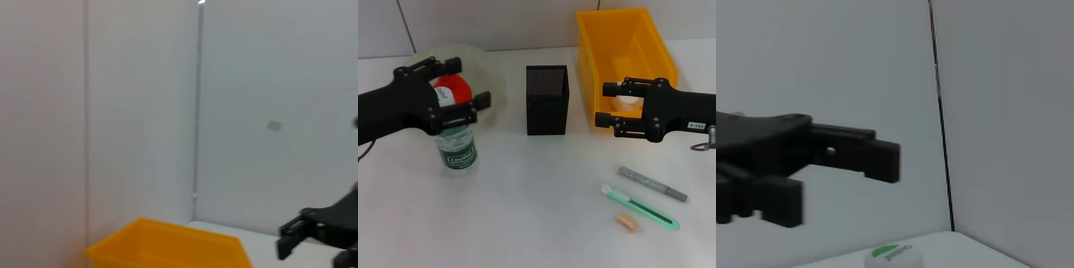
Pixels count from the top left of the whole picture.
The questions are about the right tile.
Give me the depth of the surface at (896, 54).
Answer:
Maybe 940mm.
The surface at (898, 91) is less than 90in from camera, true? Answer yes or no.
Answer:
yes
